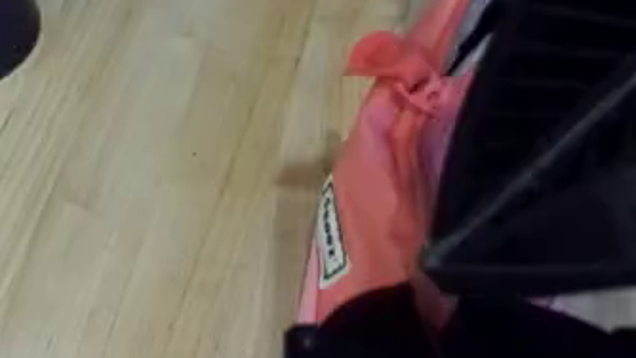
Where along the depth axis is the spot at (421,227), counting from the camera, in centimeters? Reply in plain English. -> About 16.8 cm.
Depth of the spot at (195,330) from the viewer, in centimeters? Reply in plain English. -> Approximately 26.5 cm.
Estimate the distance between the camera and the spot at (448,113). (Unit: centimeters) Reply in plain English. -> 19.4 cm or so.
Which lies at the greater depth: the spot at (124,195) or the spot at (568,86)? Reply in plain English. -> The spot at (124,195) lies farther out.
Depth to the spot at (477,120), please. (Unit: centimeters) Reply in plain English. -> It's about 17.0 cm away.
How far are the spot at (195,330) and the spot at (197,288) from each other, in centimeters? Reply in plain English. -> roughly 1.8 cm
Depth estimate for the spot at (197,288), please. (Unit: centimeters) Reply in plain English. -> Somewhere near 27.4 cm.
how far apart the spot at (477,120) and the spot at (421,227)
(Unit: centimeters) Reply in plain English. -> Approximately 2.8 cm.
